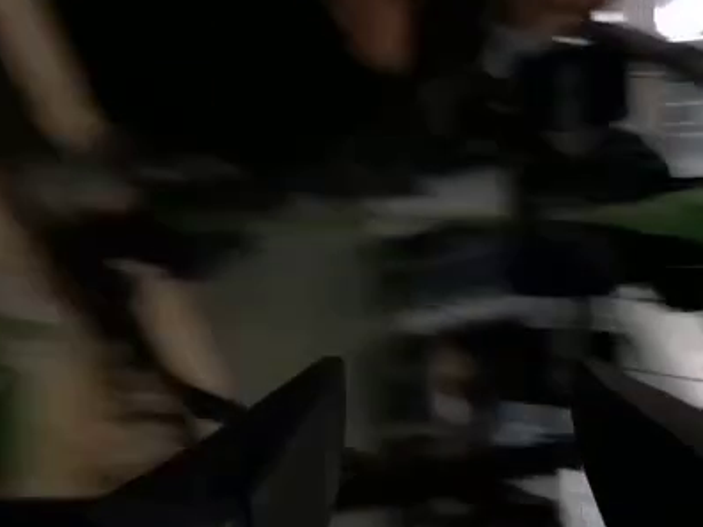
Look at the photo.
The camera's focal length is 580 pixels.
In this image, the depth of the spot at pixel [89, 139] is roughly 61.4 cm.
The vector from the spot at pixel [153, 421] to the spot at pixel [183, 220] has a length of 21.4 cm.
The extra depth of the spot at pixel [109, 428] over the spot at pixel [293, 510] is 47.9 cm.
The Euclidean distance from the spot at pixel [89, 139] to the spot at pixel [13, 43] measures 10.3 cm.
